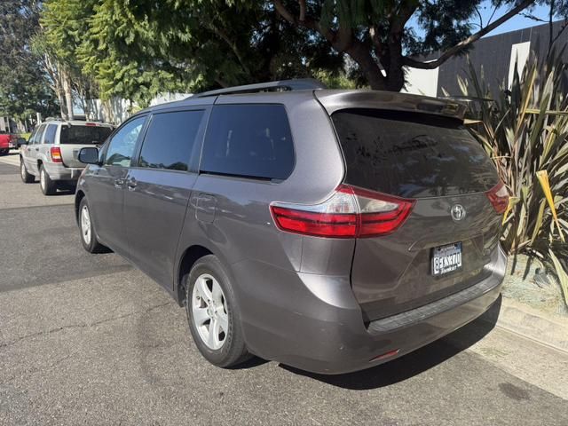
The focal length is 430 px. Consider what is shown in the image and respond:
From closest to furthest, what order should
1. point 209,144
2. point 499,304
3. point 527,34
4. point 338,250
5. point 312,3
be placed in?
point 338,250 → point 209,144 → point 499,304 → point 312,3 → point 527,34

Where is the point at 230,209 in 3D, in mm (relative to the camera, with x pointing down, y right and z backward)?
(-24, -321, -2582)

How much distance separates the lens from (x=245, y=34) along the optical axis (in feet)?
30.3

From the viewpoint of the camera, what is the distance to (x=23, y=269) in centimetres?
482

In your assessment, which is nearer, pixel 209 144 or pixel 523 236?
pixel 209 144

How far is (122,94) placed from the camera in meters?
11.9

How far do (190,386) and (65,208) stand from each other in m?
7.22

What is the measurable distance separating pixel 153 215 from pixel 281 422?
1867mm

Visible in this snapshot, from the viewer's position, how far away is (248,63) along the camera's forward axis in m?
9.71

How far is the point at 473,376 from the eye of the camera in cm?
290

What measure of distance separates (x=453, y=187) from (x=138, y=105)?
11.1 metres

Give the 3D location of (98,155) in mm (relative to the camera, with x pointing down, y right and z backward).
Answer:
(-651, -2104, -4906)

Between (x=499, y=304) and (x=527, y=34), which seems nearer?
(x=499, y=304)

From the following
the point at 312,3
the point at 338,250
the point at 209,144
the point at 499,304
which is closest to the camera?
the point at 338,250

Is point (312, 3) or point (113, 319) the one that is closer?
point (113, 319)

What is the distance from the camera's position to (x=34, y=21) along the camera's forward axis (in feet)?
96.1

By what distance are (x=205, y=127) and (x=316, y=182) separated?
4.25 ft

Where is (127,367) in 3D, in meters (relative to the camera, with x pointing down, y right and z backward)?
(1.03, -1.05, -2.88)

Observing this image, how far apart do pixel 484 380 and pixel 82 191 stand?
4.74 m

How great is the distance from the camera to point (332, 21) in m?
5.75

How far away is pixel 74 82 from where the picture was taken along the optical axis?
26453 millimetres

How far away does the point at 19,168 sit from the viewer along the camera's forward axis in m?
18.1

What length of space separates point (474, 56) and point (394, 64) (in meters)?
10.9
